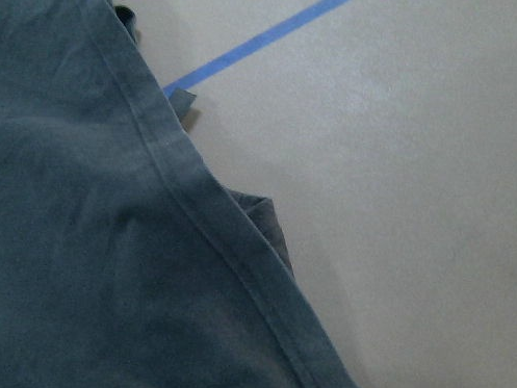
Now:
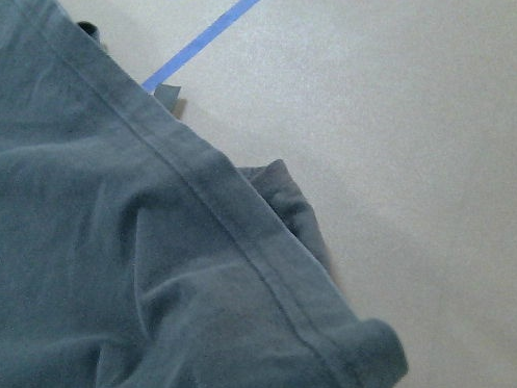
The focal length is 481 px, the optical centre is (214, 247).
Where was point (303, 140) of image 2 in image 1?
[299, 186]
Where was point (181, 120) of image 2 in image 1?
[188, 131]
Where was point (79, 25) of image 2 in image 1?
[115, 10]
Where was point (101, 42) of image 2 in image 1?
[135, 30]
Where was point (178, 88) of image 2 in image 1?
[193, 97]
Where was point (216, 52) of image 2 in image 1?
[242, 72]
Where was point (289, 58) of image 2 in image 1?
[309, 98]
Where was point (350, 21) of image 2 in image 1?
[378, 75]
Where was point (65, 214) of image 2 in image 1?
[59, 199]
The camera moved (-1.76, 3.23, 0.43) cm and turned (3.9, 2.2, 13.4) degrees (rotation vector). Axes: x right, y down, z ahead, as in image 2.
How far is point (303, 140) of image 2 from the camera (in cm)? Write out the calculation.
Same point in image 1: (299, 186)
Lens distortion: small
Corrected for the turn = (299, 186) rotated by (-3.9, -2.2, -13.4) degrees = (267, 203)
Shift in y = 203 - 140 = 63 px
Pixels from centre = 203 - 247 = -44 px
Depth = (focal length * move down - pixels from centre * move ahead) / shift = (481 * 3.23 - (-44) * 0.43) / 63 = (1553.63 - (-18.92)) / 63 = 1572.55 / 63 = 25.0 cm
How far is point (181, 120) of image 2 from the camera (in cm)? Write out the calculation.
Same point in image 1: (188, 131)
Lens distortion: small
Corrected for the turn = (188, 131) rotated by (-3.9, -2.2, -13.4) degrees = (148, 176)
Shift in y = 176 - 120 = 56 px
Pixels from centre = 176 - 247 = -71 px
Depth = (focal length * move down - pixels from centre * move ahead) / shift = (481 * 3.23 - (-71) * 0.43) / 56 = (1553.63 - (-30.53)) / 56 = 1584.16 / 56 = 28.3 cm
